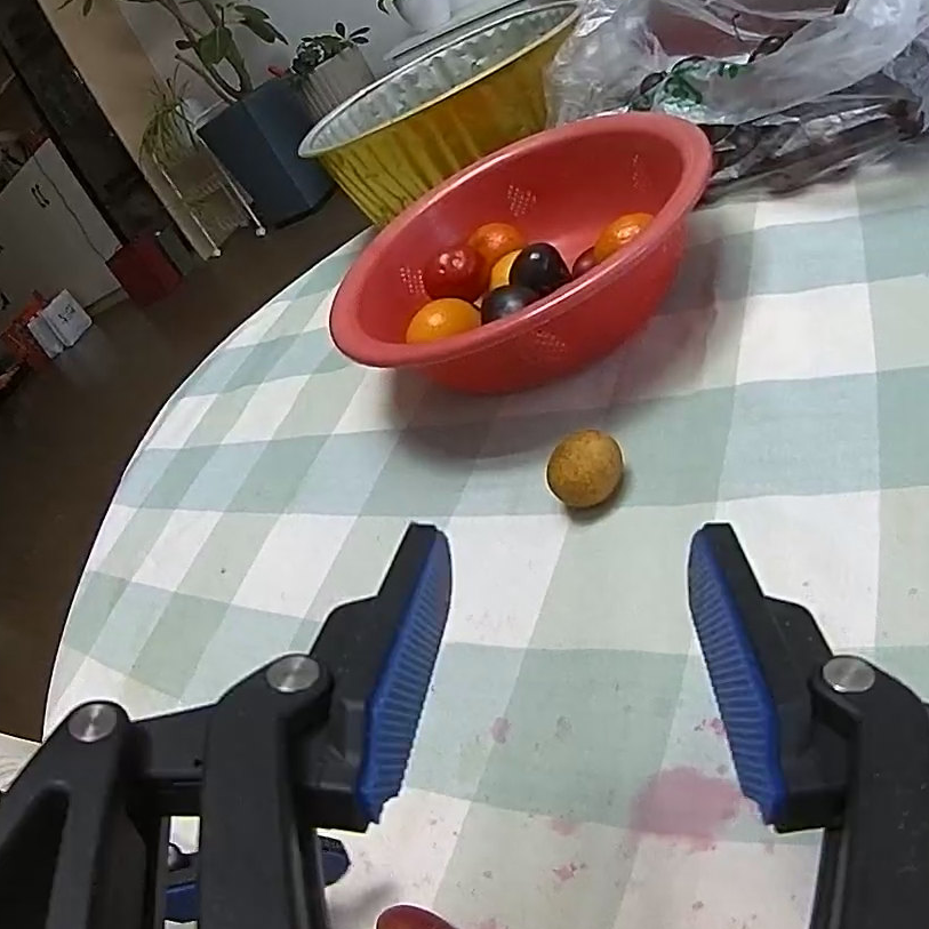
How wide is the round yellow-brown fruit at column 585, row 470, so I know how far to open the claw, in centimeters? 2.9
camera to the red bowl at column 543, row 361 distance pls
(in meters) 0.285
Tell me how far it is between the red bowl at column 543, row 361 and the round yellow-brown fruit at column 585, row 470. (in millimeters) 65
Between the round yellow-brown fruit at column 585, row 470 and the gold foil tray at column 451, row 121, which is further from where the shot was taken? gold foil tray
